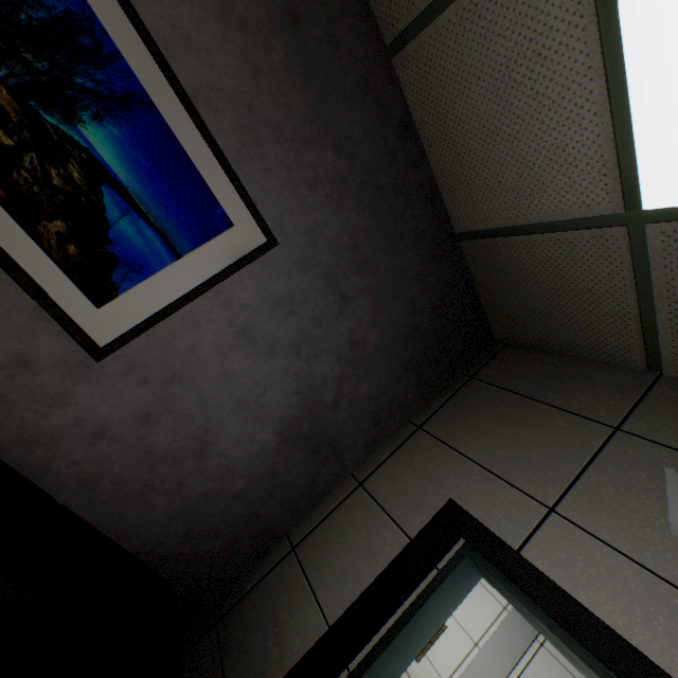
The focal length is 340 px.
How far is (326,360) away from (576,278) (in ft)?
4.24

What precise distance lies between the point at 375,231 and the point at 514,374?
1192 mm

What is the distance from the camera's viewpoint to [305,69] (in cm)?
151

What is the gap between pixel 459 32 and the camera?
137 cm

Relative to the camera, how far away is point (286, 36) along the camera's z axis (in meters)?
1.46

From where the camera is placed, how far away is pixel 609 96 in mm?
1144

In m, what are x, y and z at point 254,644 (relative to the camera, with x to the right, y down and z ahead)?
(-0.38, 1.37, 1.52)

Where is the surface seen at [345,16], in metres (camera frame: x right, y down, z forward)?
(0.03, -1.47, 1.55)

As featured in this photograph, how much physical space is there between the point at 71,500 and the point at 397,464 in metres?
1.54

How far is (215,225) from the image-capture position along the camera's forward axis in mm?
1458

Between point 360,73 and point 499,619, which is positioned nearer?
point 360,73

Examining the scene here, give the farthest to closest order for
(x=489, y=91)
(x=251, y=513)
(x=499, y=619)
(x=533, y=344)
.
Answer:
(x=499, y=619) → (x=533, y=344) → (x=251, y=513) → (x=489, y=91)

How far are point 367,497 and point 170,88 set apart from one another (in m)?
2.07

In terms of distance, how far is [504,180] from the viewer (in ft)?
5.28

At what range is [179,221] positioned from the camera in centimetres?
140

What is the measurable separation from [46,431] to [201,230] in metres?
1.01

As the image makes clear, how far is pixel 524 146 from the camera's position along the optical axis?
144 cm

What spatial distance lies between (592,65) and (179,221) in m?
1.58

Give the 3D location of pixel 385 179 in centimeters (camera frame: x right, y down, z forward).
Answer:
(24, -84, 179)

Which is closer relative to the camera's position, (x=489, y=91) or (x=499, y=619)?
(x=489, y=91)

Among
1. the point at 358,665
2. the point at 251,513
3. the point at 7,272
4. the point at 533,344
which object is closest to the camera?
the point at 7,272

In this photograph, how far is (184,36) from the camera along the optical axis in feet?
4.26

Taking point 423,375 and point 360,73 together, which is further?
point 423,375
